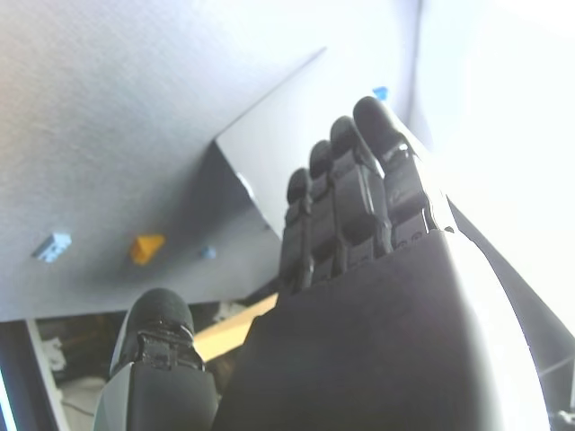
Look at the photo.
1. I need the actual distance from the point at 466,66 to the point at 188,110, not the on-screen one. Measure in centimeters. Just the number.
28.8
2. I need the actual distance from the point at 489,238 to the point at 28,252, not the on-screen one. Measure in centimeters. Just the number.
66.6
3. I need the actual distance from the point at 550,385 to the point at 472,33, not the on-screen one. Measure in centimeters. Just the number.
55.3
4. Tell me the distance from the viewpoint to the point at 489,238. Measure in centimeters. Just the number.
55.1
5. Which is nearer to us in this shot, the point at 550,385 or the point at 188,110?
point at 188,110
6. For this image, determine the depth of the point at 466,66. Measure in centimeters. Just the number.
31.4
